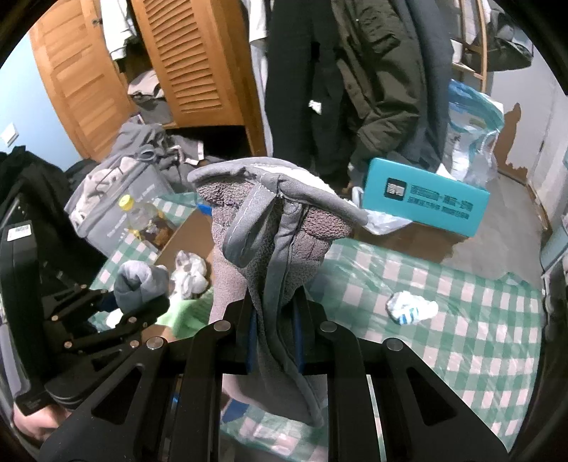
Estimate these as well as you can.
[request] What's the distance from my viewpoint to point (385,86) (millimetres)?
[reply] The depth is 351 millimetres.
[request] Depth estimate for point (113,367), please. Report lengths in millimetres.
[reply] It's 84 millimetres away.
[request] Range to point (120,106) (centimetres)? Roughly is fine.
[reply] It's about 82 centimetres away.
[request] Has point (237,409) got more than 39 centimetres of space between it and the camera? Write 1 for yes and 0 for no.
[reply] 0
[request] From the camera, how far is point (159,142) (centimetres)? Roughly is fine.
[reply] The camera is 82 centimetres from point (159,142).
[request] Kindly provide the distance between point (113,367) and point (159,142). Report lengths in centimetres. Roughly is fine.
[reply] Somewhere around 97 centimetres.
